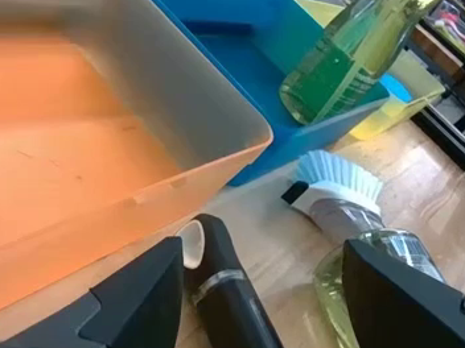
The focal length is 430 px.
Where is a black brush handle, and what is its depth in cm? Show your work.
Pixel: (249, 330)
Opposite edges: (210, 341), (266, 314)
Span in pixels = sqrt((266 - 210)**2 + (341 - 314)**2) = 62 px
True span ~ 3.0 cm
Depth = focal length * true span / span in pixels = 430 * 3.0 / 62 = 20.8 cm
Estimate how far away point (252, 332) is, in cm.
19.9
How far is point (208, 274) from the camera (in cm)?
21.9
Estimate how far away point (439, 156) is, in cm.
63.9
